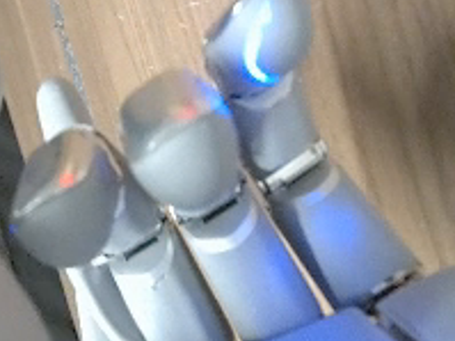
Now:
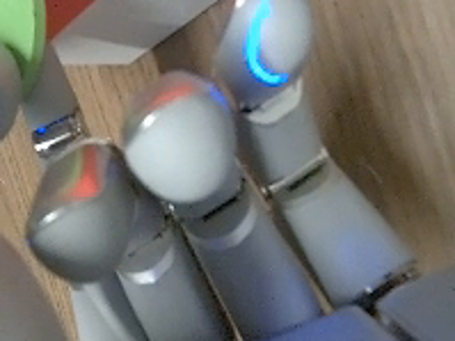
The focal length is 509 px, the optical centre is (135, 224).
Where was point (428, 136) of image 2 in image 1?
out of view
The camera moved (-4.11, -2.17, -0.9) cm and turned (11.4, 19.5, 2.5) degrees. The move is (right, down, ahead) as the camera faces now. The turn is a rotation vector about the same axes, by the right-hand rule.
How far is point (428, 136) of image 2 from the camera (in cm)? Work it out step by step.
In image 1: out of view, so can't triangulate
Depth by eye ~ 15.8 cm
